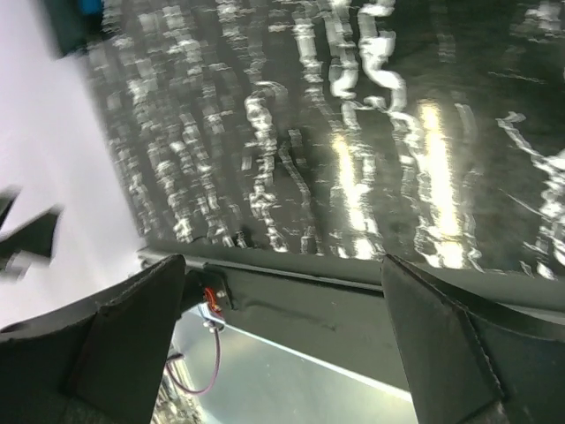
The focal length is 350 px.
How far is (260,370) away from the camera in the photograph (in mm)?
635

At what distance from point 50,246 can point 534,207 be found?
1.856 feet

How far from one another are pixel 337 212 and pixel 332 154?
0.064m

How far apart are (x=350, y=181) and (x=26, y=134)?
0.744m

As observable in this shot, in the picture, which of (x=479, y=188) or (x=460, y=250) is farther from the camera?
(x=460, y=250)

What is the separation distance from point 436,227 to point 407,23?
168 millimetres

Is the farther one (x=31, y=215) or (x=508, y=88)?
(x=31, y=215)

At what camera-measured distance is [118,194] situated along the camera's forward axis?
0.857 m

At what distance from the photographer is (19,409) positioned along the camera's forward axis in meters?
0.061

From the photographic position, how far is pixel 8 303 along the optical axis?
0.714 m

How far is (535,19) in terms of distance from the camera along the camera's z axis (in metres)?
0.212

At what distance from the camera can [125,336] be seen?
0.095 m

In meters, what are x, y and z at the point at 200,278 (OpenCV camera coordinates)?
(-0.162, 0.120, 0.658)

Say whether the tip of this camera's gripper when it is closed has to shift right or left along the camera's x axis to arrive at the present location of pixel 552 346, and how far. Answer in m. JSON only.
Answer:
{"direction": "right", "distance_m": 0.045}

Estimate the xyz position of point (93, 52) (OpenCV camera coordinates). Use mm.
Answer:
(-378, -320, 670)

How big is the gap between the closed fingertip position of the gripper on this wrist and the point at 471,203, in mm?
200

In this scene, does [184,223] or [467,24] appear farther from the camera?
[184,223]

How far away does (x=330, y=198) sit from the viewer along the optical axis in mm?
379

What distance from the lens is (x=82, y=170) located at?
0.807 metres

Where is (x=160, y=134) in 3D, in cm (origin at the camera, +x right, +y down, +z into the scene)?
(-21.8, -14.0, 59.7)

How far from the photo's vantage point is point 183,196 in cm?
61.6

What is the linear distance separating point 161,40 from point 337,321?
0.465 metres

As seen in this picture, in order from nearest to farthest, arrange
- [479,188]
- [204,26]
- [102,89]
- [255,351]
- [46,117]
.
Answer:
[479,188]
[204,26]
[255,351]
[102,89]
[46,117]

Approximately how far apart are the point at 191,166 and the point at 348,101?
1.049 ft

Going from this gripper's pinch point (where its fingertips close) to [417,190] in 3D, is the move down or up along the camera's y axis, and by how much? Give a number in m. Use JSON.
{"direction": "up", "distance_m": 0.042}

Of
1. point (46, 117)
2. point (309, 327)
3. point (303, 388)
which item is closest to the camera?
point (309, 327)

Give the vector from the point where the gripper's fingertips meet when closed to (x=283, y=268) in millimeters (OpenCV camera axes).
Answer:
(-1, 54, 339)
